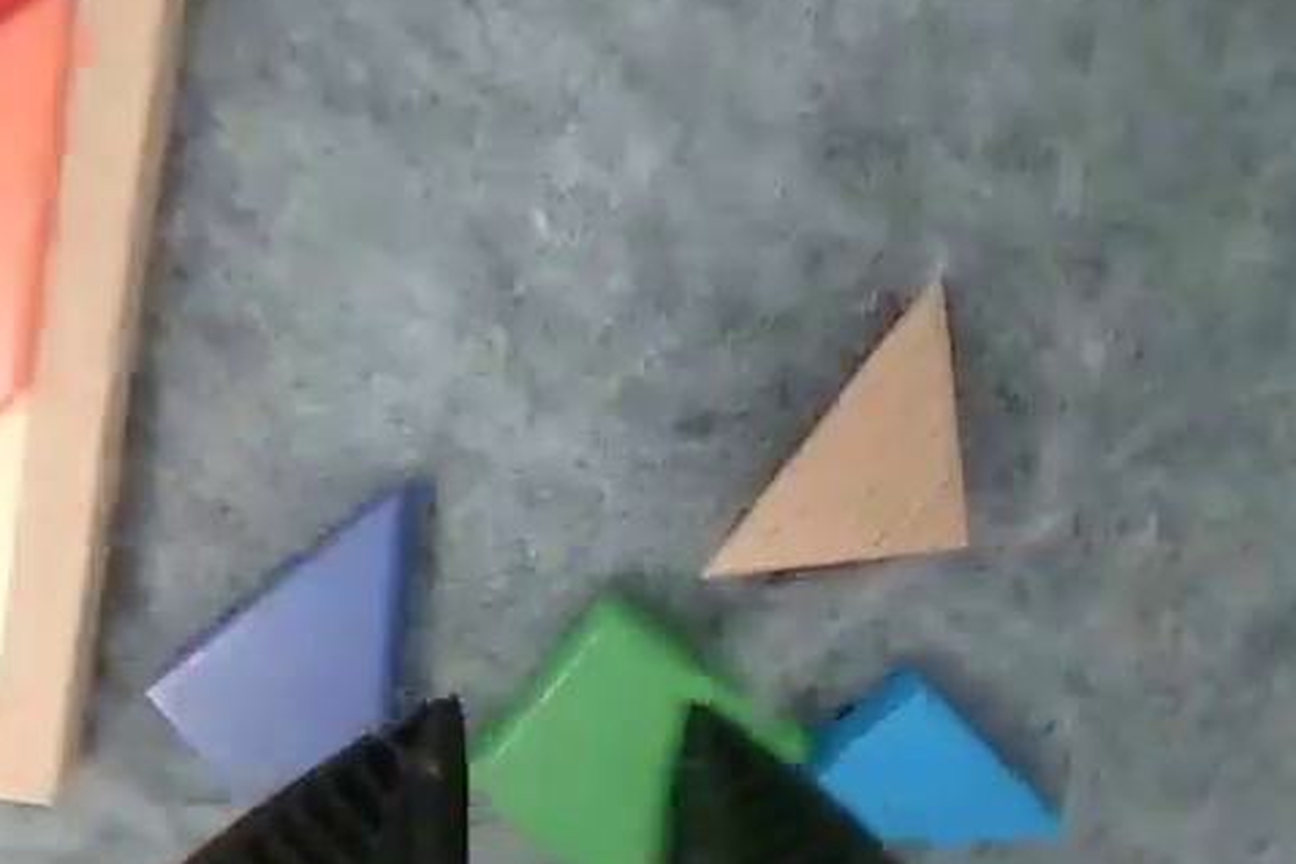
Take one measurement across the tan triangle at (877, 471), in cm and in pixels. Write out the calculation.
Physical span ≈ 2.4 cm
Opposite edges: (819, 425), (968, 543)
Apparent span = √((968 − 819)² + (543 − 425)²) = 190 px
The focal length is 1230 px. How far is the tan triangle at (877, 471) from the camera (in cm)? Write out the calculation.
Distance from the camera = focal length × physical span ÷ apparent span = 1230 × 2.4 ÷ 190 = 15.5 cm
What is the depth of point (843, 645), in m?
0.176
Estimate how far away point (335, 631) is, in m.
0.166
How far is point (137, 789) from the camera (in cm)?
18.5
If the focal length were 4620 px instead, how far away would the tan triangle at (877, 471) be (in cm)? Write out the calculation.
Distance from the camera = focal length × physical span ÷ apparent span = 4620 × 2.4 ÷ 190 = 58.4 cm
